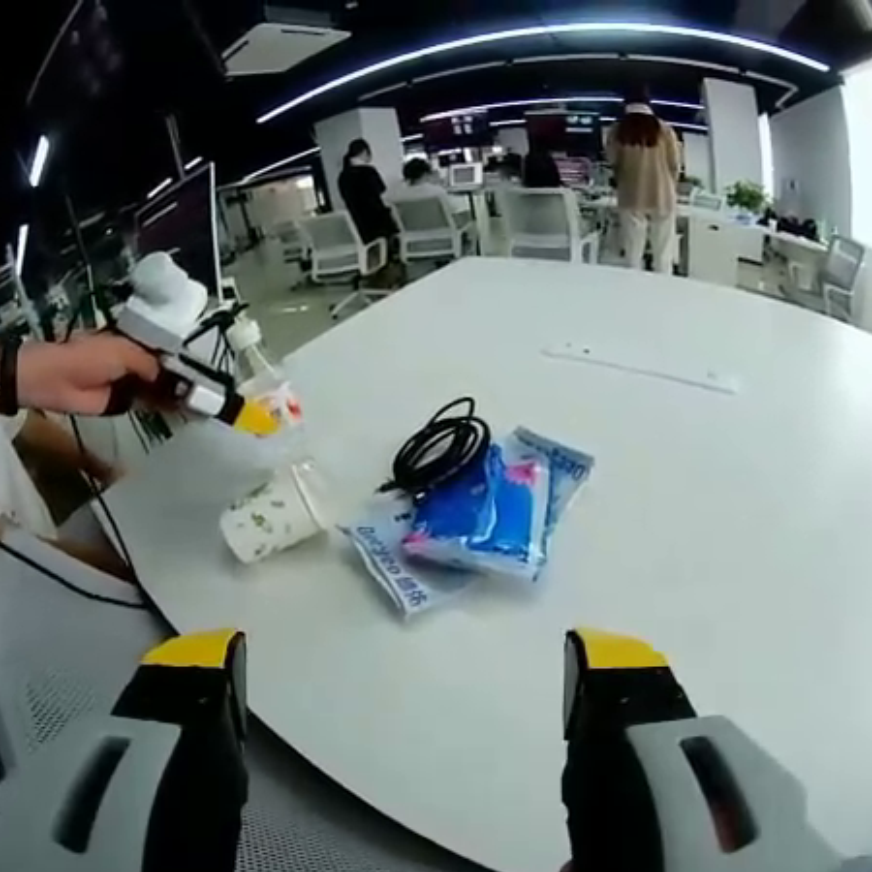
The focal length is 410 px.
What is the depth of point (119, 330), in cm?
28.2
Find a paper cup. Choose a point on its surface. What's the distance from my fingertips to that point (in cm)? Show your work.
Where the fingertips would meet: pixel (427, 619), depth ~ 12.8 cm
Paper cup: pixel (272, 518), depth ~ 32.4 cm
Ahead = object depth - fingertip depth = 32.4 - 12.8 = 19.6 cm
Right of the fingertips ~ -11.1 cm
Down from the fingertips ~ -0.1 cm
Straight-line distance = sqrt(ahead**2 + right**2 + down**2) = sqrt(19.6**2 + (-11.1)**2 + (-0.1)**2) = 22.5 cm
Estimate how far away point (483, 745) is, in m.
0.196
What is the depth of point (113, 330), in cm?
28.6
